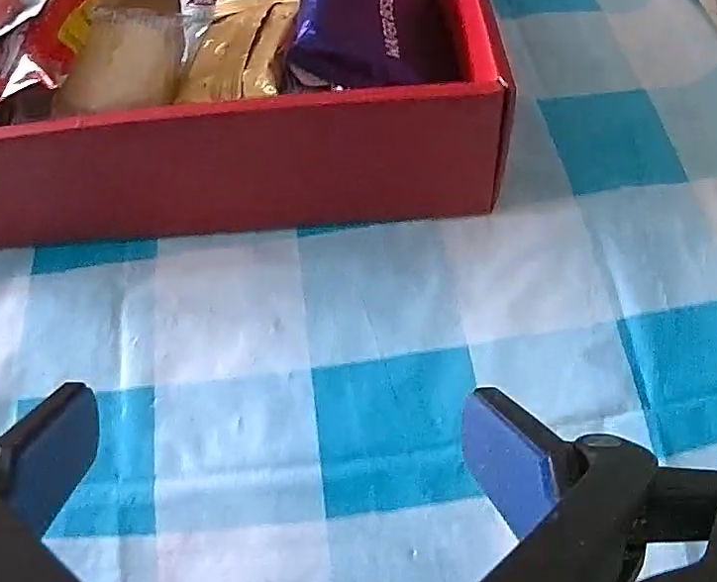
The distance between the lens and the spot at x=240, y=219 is 278 millimetres.
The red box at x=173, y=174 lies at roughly 252 millimetres from the camera.
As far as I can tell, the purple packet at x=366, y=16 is 269 millimetres from the camera.
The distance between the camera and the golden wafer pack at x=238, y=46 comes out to 290 millimetres.
